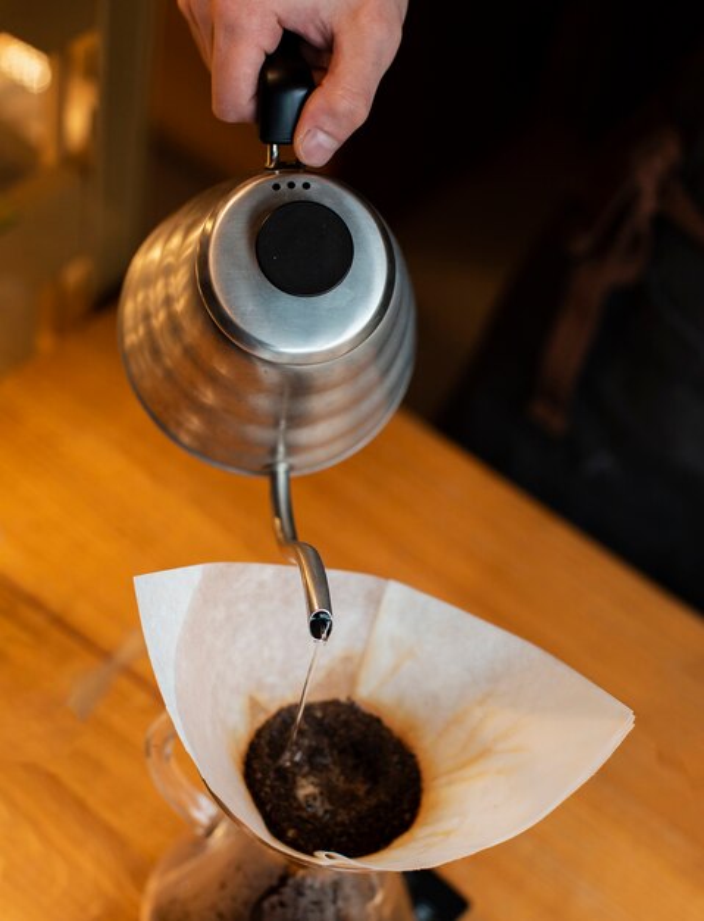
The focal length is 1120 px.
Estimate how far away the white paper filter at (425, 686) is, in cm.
59.2
